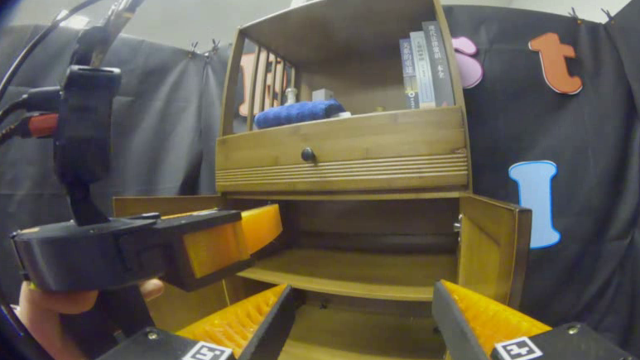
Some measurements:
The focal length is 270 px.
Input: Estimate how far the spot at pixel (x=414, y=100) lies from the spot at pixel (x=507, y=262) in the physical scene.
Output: 50.0 centimeters
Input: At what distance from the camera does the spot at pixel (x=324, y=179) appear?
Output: 47.2 centimeters
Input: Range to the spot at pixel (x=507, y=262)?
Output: 13.1 centimeters
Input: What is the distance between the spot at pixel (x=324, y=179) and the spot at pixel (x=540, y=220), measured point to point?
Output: 67.6 centimeters
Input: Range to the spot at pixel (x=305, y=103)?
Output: 55.8 centimeters
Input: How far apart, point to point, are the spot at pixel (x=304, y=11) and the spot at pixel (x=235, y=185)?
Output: 55.6 centimeters
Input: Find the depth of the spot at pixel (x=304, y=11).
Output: 60.0 centimeters
